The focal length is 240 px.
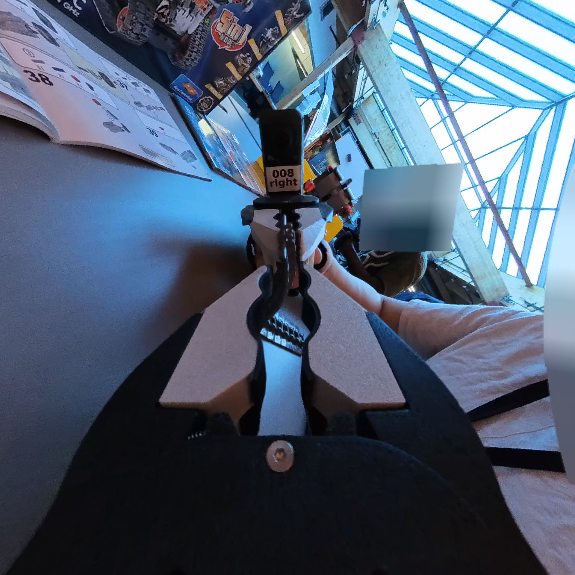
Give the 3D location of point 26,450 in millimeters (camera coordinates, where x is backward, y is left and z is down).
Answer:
(-78, 84, 52)

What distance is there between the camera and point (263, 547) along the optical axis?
0.129 feet

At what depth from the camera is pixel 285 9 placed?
12.96 inches

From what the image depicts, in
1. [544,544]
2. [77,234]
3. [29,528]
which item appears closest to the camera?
[29,528]

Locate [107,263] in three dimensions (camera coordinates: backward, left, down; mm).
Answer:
(-134, 100, -13)

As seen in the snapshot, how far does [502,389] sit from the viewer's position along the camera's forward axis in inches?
11.21

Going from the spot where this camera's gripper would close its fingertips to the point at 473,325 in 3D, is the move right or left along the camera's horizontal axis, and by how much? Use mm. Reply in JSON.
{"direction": "right", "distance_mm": 293}

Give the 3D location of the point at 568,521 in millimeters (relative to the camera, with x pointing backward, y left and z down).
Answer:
(-190, -221, 185)

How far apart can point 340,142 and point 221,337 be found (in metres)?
4.298

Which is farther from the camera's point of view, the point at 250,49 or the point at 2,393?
the point at 250,49

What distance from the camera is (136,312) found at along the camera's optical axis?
133 mm

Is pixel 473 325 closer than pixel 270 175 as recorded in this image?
No

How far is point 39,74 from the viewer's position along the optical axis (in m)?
0.150

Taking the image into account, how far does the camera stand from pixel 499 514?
0.045 meters

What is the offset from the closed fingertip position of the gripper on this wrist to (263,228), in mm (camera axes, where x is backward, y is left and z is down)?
(-37, 19, -32)

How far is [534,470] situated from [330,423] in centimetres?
29.9

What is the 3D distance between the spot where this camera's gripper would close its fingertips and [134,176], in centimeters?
14.3

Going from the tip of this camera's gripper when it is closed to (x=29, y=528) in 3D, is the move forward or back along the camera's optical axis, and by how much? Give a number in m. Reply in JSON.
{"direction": "back", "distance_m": 0.082}

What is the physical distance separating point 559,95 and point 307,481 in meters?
7.480

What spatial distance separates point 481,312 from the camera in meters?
0.385

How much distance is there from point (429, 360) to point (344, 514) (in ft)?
1.346

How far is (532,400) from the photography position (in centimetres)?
25.2

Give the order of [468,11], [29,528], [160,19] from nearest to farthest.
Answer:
1. [29,528]
2. [160,19]
3. [468,11]

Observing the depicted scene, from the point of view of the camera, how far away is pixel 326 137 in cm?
111.8

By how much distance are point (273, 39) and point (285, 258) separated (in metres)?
0.407

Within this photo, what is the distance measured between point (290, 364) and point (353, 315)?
0.174 meters

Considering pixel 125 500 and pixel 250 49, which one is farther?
pixel 250 49
